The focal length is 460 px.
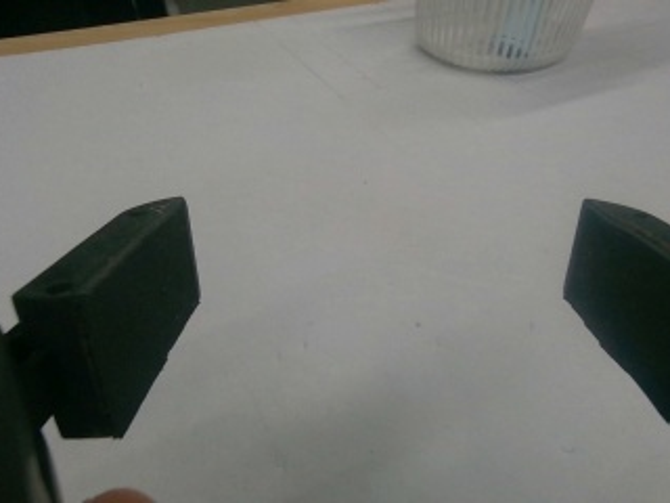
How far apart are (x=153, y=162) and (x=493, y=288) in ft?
0.59

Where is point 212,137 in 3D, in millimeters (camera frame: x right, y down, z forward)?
(-68, -64, 259)

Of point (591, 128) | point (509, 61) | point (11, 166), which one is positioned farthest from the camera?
point (509, 61)

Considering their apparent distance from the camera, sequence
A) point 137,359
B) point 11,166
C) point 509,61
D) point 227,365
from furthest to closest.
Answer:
point 509,61 > point 11,166 > point 227,365 > point 137,359

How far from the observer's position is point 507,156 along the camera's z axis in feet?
0.82

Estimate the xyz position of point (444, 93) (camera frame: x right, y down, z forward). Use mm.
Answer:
(74, -106, 301)

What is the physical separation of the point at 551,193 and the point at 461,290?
8.7 centimetres

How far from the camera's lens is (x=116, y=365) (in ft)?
0.24

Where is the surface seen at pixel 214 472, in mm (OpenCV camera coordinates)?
(-34, 63, 132)

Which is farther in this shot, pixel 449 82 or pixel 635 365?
pixel 449 82

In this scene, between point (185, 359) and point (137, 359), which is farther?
point (185, 359)

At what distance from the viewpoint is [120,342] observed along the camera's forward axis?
7.5 cm

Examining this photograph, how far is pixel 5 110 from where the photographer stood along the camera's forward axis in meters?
0.28

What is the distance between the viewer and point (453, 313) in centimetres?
17.2

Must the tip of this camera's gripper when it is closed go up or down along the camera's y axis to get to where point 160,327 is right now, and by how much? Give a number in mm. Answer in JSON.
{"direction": "down", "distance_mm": 19}

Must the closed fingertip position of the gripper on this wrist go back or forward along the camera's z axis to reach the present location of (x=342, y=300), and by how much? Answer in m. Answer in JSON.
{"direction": "forward", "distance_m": 0.069}

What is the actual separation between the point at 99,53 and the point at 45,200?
173 mm

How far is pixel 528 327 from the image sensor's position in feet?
0.55

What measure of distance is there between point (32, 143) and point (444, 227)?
0.22 m

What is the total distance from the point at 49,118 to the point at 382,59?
0.22 meters

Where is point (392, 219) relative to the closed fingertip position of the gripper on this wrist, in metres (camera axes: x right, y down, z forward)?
(0.016, -0.011, 0.103)

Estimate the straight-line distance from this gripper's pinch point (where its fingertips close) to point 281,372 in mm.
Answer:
72

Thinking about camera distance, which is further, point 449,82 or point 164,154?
point 449,82

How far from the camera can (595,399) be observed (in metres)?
0.15

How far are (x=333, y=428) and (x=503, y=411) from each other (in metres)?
0.06

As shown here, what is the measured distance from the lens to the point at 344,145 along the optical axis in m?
0.25

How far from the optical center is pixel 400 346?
16.1cm
